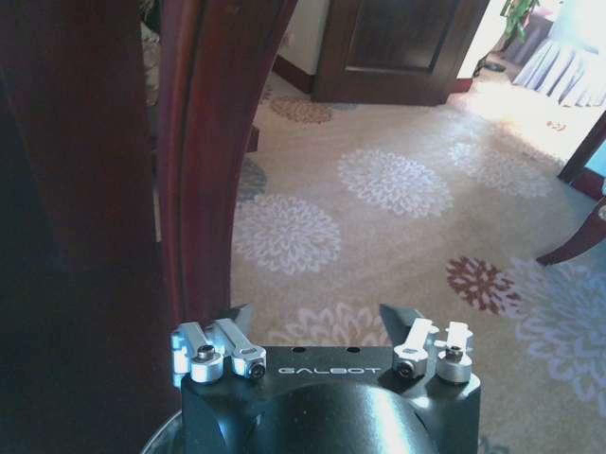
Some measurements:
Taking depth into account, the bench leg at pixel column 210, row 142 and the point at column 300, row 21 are 178.4 cm apart.
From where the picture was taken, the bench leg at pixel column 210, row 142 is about 29.2 cm away.
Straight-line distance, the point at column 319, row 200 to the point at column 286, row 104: 72.9 cm.
